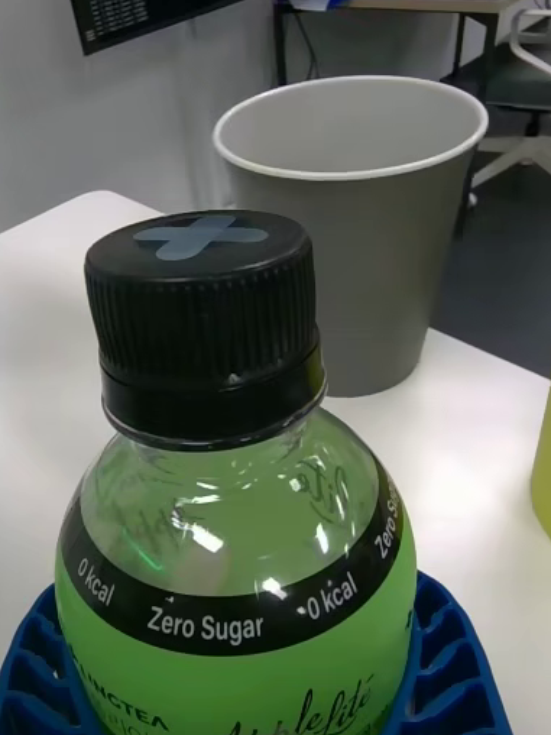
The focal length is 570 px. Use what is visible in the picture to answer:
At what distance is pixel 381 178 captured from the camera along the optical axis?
0.375 meters

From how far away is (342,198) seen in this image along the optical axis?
1.271 feet

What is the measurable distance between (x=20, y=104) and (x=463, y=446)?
1.624m

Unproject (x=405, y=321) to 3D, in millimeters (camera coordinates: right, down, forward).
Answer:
(110, -38, 492)

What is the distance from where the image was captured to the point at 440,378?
21.79 inches

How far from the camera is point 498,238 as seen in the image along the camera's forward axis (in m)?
2.097

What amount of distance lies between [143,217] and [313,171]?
37.0 centimetres

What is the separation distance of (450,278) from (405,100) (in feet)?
4.895

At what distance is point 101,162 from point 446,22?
220.9 cm

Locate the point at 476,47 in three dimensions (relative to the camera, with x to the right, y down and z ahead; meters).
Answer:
(1.120, -1.787, 3.272)

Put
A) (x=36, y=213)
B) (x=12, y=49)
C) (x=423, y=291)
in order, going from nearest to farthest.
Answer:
(x=423, y=291), (x=12, y=49), (x=36, y=213)

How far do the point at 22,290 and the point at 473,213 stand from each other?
6.344ft

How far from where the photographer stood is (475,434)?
497 millimetres

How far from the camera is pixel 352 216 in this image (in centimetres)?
39.7

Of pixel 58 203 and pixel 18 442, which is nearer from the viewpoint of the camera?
pixel 18 442

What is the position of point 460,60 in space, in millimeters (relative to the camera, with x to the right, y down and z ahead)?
(1019, -1695, 3230)

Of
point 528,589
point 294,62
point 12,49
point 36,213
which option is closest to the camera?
point 528,589

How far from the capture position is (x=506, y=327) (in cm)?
171.9

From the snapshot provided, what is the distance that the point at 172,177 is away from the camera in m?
2.116

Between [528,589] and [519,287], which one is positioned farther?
[519,287]

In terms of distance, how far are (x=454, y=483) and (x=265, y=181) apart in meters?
0.277

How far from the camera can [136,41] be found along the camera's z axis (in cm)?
178.0

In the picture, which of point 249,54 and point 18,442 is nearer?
point 18,442
